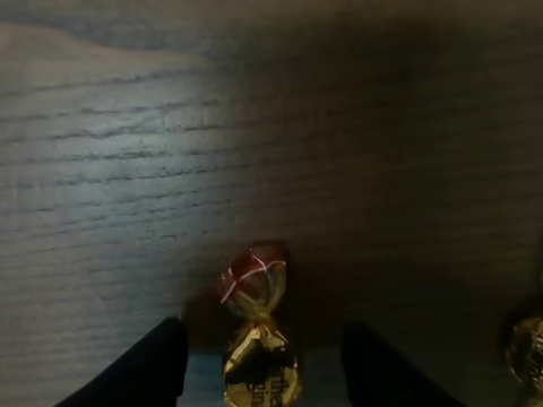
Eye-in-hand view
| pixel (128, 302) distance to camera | 9.9 centimeters |
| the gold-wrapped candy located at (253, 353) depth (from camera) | 8.3 centimeters |
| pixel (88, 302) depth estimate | 9.8 centimeters |
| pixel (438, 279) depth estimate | 10.0 centimeters |
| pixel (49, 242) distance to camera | 9.5 centimeters |
